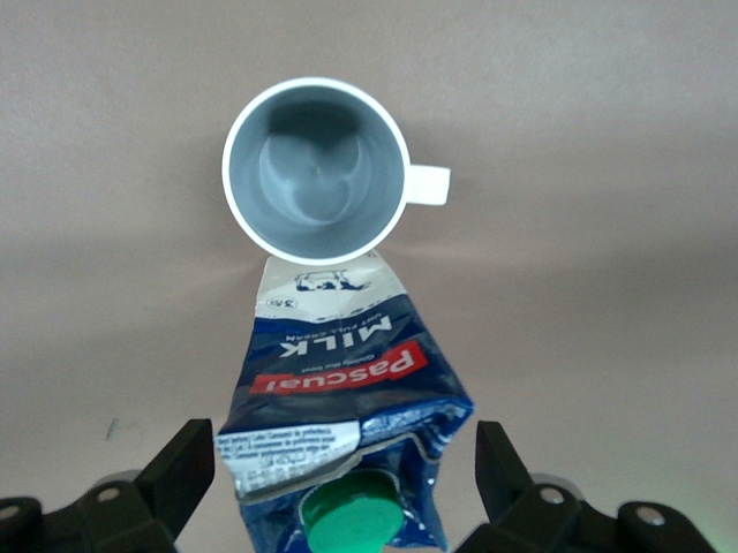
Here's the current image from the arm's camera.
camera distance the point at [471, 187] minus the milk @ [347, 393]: 166mm
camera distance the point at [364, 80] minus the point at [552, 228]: -42mm
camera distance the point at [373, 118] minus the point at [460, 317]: -123mm
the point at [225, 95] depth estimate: 269mm
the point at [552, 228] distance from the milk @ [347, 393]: 238mm
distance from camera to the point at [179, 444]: 131mm
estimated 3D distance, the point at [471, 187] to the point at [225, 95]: 167mm
